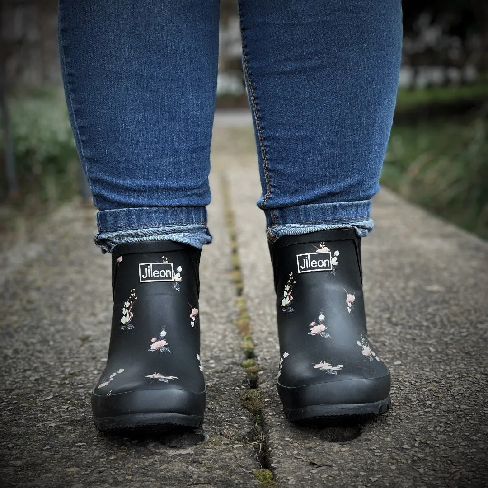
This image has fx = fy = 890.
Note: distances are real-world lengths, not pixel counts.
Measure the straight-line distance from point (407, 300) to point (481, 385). 27.7 cm
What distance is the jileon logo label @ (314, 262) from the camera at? 90.5 cm
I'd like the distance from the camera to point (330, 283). 90.5 cm
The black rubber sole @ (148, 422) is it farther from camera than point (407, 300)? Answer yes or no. no
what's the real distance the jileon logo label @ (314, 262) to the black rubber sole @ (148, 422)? 23.2 cm
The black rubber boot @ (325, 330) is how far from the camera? 88.8 cm
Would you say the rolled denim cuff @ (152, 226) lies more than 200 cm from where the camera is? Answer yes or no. no
